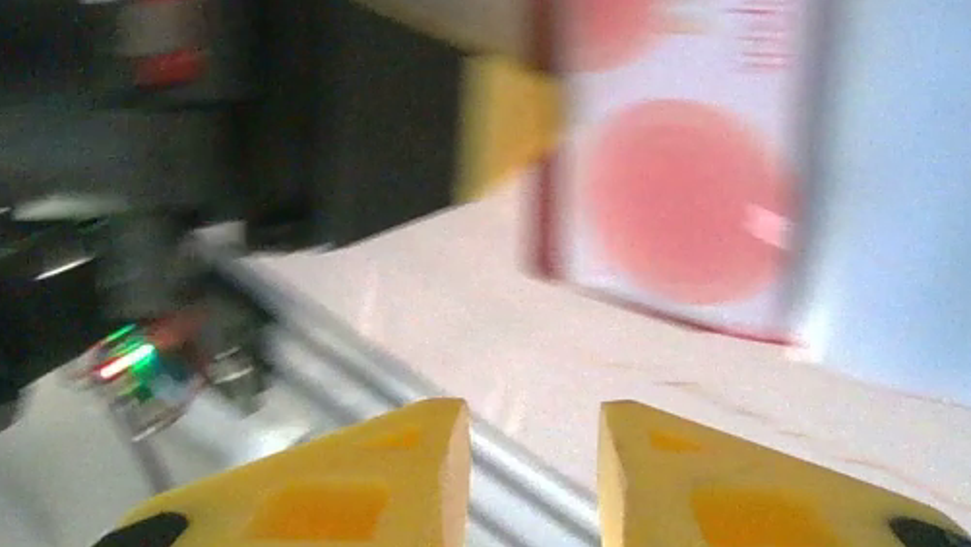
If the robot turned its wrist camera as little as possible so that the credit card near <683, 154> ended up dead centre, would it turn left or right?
right
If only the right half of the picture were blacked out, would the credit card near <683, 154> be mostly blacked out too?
yes
